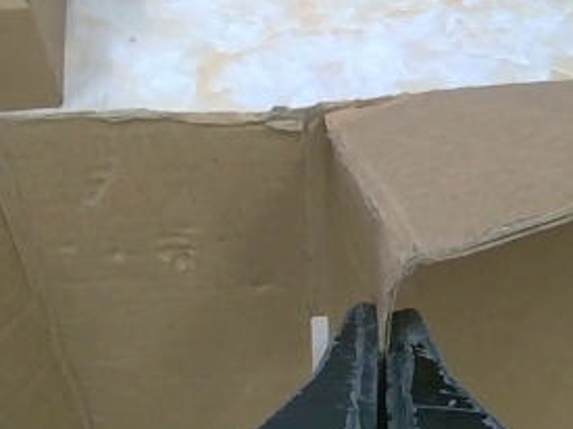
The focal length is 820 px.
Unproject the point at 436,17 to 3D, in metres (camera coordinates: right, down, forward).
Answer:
(0.085, -0.111, 0.455)

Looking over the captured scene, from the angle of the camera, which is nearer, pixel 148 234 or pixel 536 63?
pixel 148 234

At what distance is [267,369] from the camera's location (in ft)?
0.728

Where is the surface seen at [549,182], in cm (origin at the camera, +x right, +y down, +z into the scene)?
(4.3, -0.5, 12.9)

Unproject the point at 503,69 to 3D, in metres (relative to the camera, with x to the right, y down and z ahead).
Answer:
(0.116, -0.078, 0.428)

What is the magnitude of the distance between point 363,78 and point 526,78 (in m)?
0.088

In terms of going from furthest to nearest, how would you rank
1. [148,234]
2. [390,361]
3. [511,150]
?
[148,234], [511,150], [390,361]

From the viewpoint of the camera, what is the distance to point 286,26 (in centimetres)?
44.8

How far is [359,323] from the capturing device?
5.32 inches

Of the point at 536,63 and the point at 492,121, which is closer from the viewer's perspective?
the point at 492,121

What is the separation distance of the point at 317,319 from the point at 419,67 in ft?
0.822

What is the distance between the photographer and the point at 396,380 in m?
0.108

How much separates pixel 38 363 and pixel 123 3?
293mm

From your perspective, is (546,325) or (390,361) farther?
(546,325)

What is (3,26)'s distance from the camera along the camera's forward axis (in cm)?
36.8

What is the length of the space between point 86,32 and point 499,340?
0.309 m

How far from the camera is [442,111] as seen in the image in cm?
15.9

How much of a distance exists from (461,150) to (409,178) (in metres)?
0.013

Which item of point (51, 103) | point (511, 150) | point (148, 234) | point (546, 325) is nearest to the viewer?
point (511, 150)

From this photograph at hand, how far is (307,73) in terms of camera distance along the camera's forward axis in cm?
42.5

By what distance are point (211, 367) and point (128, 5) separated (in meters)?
0.290

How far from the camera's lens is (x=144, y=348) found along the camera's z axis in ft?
0.710

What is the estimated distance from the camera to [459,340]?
0.210 metres
